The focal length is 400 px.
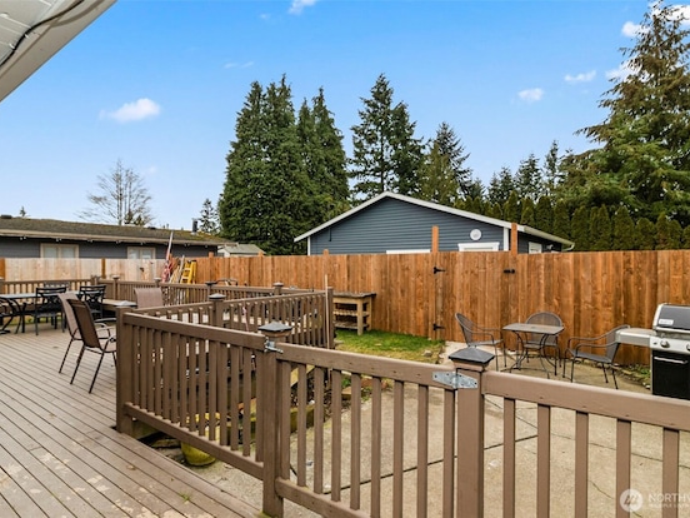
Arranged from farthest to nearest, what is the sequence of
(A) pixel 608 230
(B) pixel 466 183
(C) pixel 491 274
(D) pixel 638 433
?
(B) pixel 466 183, (A) pixel 608 230, (C) pixel 491 274, (D) pixel 638 433

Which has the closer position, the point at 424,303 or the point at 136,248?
the point at 424,303

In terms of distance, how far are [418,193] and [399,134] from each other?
438cm

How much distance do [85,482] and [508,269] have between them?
6.33 m

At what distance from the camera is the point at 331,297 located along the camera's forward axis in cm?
629

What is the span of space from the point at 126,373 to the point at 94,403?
44.0 inches

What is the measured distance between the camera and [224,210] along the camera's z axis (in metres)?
25.7

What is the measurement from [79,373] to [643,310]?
24.8ft

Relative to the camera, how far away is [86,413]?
11.8 feet

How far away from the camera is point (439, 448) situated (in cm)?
338

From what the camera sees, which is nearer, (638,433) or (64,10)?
(64,10)

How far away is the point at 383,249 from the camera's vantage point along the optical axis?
13476 millimetres

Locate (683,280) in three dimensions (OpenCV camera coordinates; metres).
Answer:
(4.40, 0.28, 5.32)

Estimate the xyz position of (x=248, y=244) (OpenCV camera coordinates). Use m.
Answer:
(-6.13, -0.92, 24.69)

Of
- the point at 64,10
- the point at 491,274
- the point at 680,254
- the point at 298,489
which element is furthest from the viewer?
the point at 491,274

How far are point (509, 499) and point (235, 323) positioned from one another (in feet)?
13.7

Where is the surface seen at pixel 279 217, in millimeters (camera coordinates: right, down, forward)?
(-4178, -2662, 24864)

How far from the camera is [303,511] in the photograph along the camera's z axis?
2.46 m

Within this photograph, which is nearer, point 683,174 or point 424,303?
point 424,303

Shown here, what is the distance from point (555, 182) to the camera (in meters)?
31.5

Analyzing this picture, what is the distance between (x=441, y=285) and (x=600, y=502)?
16.6 ft

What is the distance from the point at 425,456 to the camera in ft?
5.45

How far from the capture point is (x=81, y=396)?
13.4 ft
